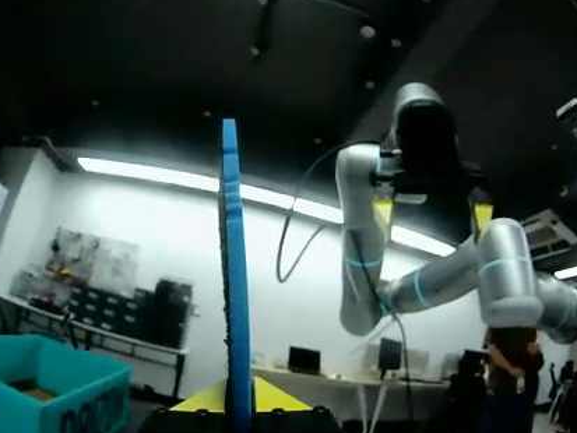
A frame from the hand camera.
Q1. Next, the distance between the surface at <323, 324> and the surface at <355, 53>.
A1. Just about 2.80 m.

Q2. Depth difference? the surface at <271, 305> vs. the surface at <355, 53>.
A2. Looks like 0.93 m.

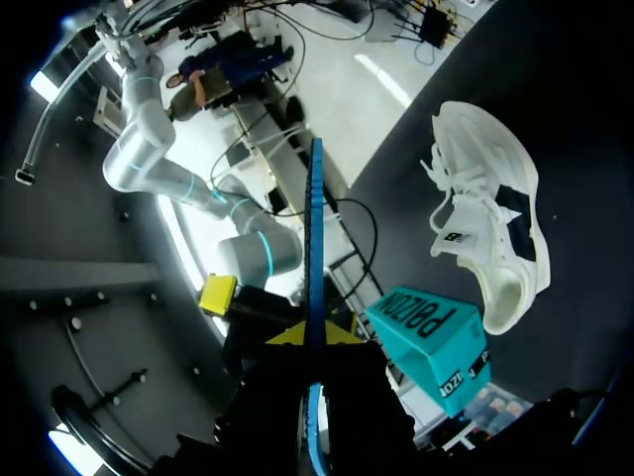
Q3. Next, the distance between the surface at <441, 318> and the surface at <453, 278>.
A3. Just about 0.10 m.

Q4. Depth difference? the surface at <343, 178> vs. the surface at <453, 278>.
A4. Looks like 2.21 m.

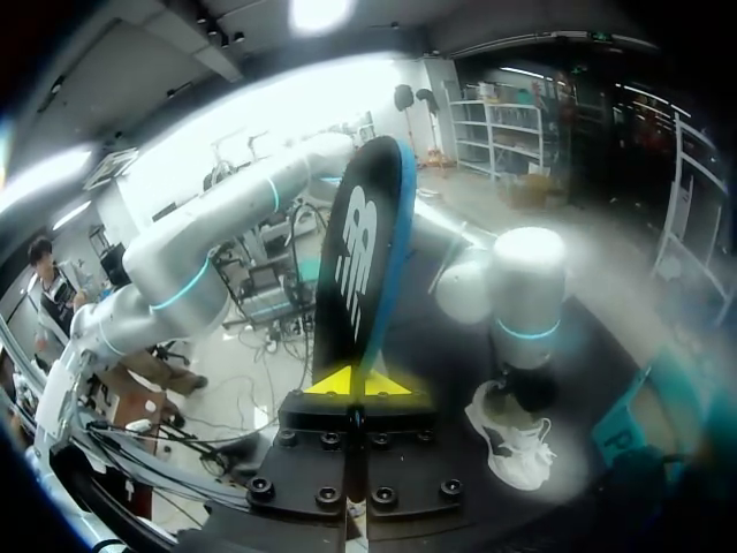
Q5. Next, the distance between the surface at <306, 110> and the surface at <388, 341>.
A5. Just about 4.26 m.

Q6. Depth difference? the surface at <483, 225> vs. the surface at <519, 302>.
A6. Looks like 2.37 m.

